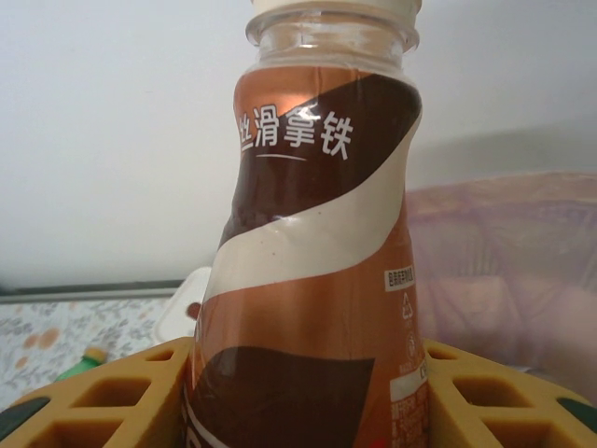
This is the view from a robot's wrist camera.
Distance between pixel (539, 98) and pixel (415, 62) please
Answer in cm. I get 11.8 cm.
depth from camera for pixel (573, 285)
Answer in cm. Approximately 25.6 cm.
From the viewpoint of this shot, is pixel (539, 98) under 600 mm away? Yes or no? Yes
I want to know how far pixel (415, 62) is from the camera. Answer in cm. Close to 30.0 cm.
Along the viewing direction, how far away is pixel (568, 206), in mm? Around 216 mm.
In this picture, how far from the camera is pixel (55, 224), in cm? The depth is 57.5 cm.
